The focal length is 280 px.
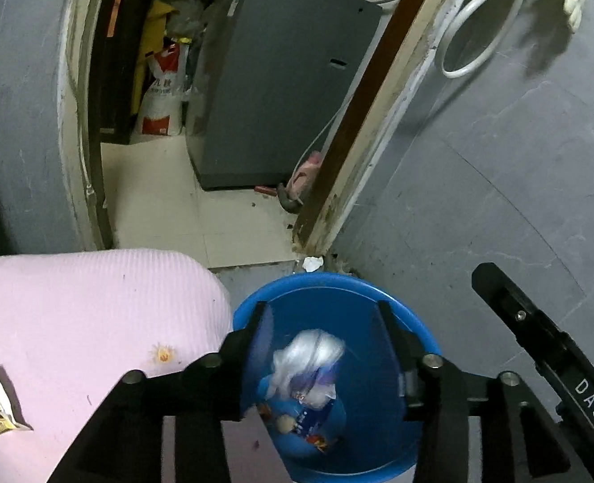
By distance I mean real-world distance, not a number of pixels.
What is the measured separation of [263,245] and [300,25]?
0.753 metres

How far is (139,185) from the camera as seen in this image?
3.107 feet

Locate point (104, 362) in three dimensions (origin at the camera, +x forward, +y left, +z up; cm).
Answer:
(12.4, 11.9, -7.3)

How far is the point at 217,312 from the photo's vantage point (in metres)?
0.194

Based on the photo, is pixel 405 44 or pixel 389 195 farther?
pixel 389 195

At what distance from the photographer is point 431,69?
51.8cm

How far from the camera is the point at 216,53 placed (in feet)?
2.421

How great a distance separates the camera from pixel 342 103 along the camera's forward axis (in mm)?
951

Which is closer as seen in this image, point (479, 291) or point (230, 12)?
point (479, 291)

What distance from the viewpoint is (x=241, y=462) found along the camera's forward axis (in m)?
0.113

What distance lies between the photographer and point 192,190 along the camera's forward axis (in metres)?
1.021

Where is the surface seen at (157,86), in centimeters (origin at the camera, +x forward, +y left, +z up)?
(104.5, 68.8, 73.4)

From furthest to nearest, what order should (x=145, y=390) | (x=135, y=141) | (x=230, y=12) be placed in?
(x=135, y=141)
(x=230, y=12)
(x=145, y=390)

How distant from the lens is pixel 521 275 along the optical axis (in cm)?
43.8

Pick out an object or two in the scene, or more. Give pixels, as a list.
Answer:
- crinkly white-and-blue wrapper [311, 372]
- ribbed pink mat [72, 308]

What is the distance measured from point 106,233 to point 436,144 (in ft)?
3.128

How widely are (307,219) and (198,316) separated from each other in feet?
2.573

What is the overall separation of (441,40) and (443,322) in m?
0.667
